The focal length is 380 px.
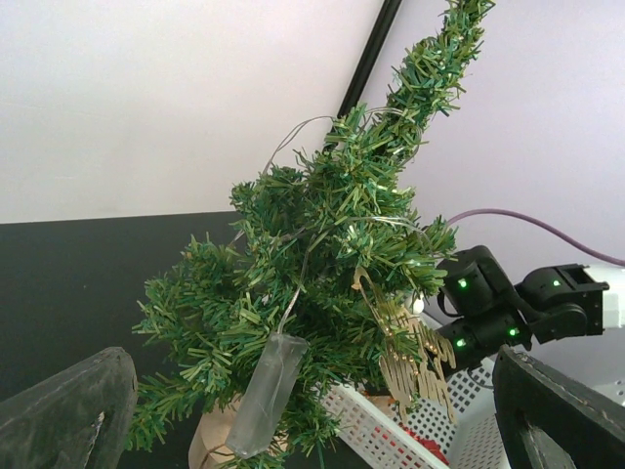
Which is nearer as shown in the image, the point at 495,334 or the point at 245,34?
the point at 495,334

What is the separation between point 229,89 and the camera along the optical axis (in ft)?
2.46

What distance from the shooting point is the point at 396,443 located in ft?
1.34

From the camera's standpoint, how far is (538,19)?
2.380 feet

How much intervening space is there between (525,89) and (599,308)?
1.739ft

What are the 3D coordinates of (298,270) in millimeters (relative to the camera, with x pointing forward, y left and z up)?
(259, 10, -22)

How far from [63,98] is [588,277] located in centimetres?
73.4

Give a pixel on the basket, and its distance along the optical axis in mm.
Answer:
(361,425), 436 mm

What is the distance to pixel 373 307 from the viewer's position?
194 millimetres

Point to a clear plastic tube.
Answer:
(266,392)

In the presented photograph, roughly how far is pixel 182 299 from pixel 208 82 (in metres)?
0.56

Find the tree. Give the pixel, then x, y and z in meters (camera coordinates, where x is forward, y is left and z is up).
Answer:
[332,283], at (0.255, -0.012, -0.031)

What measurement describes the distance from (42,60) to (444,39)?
55.0 centimetres

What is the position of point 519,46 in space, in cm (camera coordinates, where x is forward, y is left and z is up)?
(75.2, -40.8, 38.0)

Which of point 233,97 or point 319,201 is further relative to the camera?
point 233,97

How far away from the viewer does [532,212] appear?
781 mm

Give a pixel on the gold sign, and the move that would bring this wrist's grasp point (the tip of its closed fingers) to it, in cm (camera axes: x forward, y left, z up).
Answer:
(410, 366), offset (12.2, -5.5, -4.1)

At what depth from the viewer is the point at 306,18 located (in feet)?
2.55

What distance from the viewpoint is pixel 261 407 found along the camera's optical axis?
235mm

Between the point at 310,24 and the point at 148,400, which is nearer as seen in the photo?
the point at 148,400

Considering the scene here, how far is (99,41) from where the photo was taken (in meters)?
0.55
